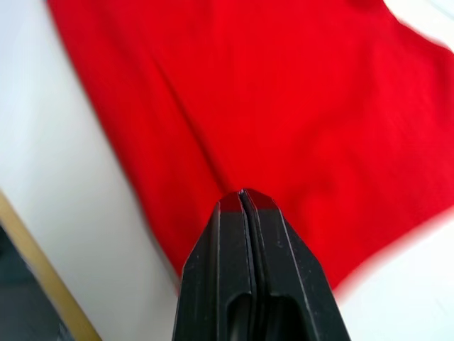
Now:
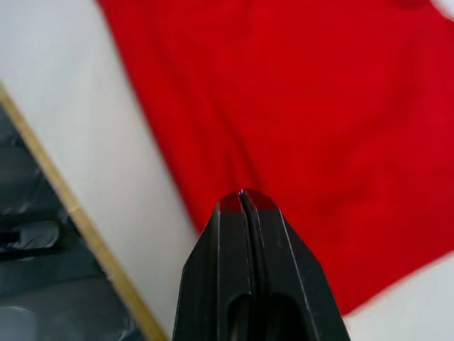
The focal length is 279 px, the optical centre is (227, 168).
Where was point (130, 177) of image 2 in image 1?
[77, 171]
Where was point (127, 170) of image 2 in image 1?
[74, 162]
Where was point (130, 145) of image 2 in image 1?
[80, 135]
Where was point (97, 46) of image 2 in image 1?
[46, 23]
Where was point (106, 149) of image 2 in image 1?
[50, 138]
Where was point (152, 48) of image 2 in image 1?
[111, 31]
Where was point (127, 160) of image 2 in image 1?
[75, 151]
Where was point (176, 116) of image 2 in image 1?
[135, 104]
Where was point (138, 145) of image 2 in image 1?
[89, 134]
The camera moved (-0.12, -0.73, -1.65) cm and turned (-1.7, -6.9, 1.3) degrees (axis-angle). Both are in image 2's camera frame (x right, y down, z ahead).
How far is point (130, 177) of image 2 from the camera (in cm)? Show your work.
Match in image 1: (77, 171)
Lens distortion: small
Corrected for the turn = (77, 171) rotated by (1.7, 6.9, -1.3) degrees = (118, 166)
Parallax in x = 118 - 130 = -12 px
Pixels from centre = 118 - 227 = -109 px
Depth = (focal length · move right - pixels from centre · move ahead) / parallax = (279 · (-0.12) - (-109) · (-1.65)) / (-12) = (-33.48 - 179.85) / (-12) = -213.33 / (-12) = 17.8 cm
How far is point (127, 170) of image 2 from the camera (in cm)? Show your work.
Match in image 1: (74, 162)
Lens distortion: small
Corrected for the turn = (74, 162) rotated by (1.7, 6.9, -1.3) degrees = (115, 157)
Parallax in y = 157 - 170 = -13 px
Pixels from centre = 157 - 168 = -11 px
Depth = (focal length · move down - pixels from centre · move ahead) / parallax = (279 · (-0.73) - (-11) · (-1.65)) / (-13) = (-203.67 - 18.15) / (-13) = -221.82 / (-13) = 17.1 cm
